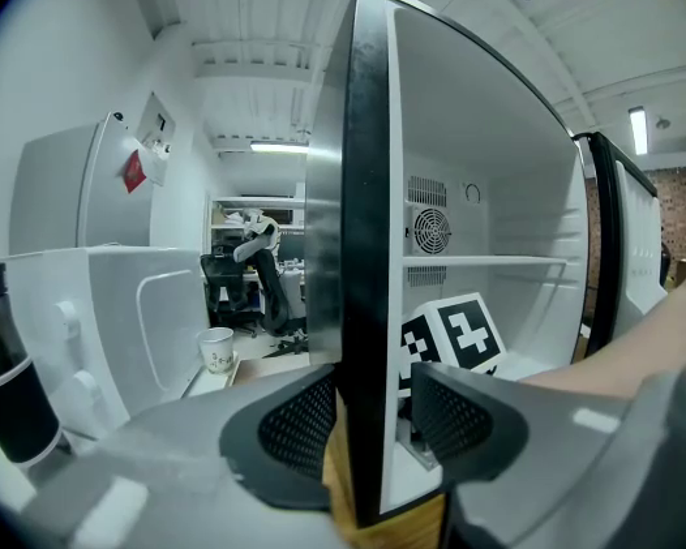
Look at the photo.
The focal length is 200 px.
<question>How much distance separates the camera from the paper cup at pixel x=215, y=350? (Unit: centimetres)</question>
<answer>~34.6 cm</answer>
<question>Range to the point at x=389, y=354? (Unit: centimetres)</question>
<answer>~8.6 cm</answer>
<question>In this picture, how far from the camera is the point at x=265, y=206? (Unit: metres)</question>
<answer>~3.132 m</answer>
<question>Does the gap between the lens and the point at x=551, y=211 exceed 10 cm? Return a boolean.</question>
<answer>true</answer>
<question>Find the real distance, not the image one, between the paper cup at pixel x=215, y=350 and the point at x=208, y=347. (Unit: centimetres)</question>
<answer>~1.6 cm</answer>
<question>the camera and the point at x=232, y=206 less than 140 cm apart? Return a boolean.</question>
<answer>false</answer>
